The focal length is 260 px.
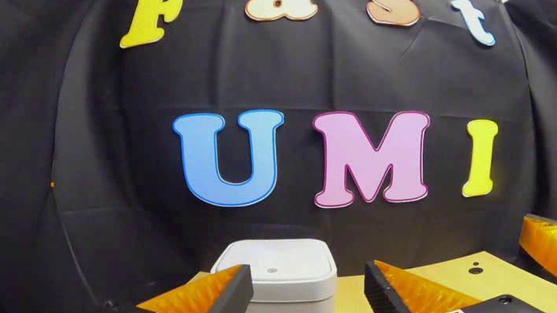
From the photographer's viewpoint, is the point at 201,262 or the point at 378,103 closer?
the point at 378,103

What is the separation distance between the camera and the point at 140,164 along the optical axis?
0.74 m

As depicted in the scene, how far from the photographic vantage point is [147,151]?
73.4cm

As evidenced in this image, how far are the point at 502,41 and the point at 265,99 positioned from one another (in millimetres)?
971

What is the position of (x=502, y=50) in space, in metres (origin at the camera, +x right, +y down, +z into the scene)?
(0.849, -0.465, 0.597)

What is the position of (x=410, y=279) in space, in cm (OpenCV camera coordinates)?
(6.6, 7.4, 10.4)

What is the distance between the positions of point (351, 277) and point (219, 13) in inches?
43.45

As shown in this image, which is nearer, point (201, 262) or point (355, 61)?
point (355, 61)

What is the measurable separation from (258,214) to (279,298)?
1.432ft

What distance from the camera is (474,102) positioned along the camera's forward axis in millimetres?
644

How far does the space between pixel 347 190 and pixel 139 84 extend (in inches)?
29.92

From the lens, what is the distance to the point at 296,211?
74.1 cm

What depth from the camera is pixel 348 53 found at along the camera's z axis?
0.69 m

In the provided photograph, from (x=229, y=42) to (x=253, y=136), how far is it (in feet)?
1.10

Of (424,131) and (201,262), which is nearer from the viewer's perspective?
(424,131)

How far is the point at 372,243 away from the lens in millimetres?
736

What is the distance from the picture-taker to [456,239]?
2.324ft

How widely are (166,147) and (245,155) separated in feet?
0.84

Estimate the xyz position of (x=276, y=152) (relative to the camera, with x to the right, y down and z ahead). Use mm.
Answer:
(-6, -13, 723)

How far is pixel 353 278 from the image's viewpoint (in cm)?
75.5

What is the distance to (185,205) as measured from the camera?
2.489 ft
